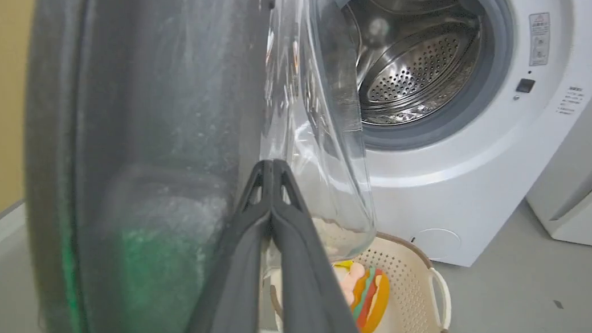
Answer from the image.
Give me the depth of the spot at pixel (395, 143).
A. 56 cm B. 99 cm C. 32 cm D. 175 cm
A
In this picture, how far from the camera is the spot at pixel (435, 78)?
A. 44 cm B. 76 cm C. 131 cm D. 226 cm
B
Measure the straight-line distance from the spot at pixel (464, 114) to the spot at pixel (435, 78).
A. 30 cm B. 14 cm
A
What depth would a depth sensor at the camera report for the spot at pixel (16, 197)?
A. 119 cm B. 36 cm C. 65 cm D. 218 cm
C
